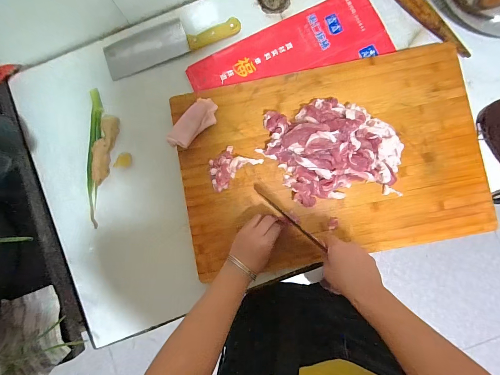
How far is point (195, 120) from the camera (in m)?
0.509
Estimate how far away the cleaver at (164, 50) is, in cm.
55.5
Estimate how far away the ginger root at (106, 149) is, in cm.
55.2
